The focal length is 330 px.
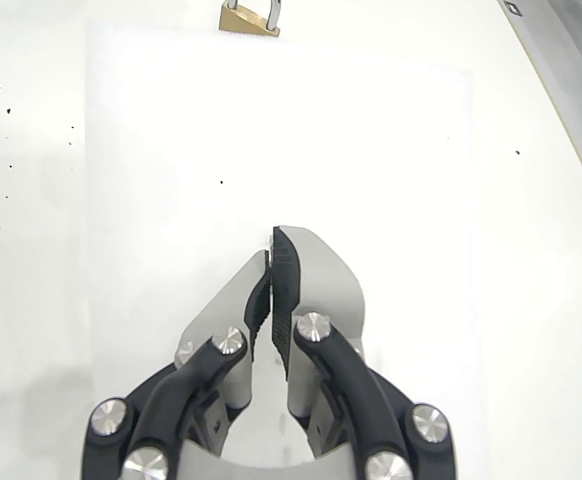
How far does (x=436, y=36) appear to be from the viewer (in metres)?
0.35

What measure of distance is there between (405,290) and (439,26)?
299 millimetres

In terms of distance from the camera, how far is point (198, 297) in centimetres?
17.3

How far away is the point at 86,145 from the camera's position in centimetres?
19.6

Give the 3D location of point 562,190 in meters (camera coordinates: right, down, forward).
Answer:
(0.262, -0.048, 0.328)

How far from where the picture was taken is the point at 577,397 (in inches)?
9.91

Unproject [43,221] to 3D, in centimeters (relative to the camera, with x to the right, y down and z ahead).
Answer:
(-14.2, -1.2, 17.4)

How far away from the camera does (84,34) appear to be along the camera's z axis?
0.22 meters

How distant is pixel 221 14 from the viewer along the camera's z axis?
229 millimetres

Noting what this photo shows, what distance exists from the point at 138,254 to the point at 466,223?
0.24m

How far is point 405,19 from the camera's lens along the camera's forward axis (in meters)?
0.34

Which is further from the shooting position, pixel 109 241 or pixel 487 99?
pixel 487 99

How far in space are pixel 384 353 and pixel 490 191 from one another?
17.8 centimetres

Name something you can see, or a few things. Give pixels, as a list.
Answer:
- padlock (253, 7)

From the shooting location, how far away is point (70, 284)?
16.7 cm

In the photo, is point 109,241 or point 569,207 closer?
point 109,241

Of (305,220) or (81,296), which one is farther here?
(305,220)

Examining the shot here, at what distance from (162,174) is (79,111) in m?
0.09
